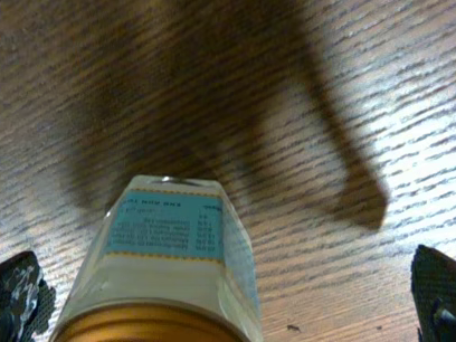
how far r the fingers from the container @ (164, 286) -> Something like 1.3 inches.
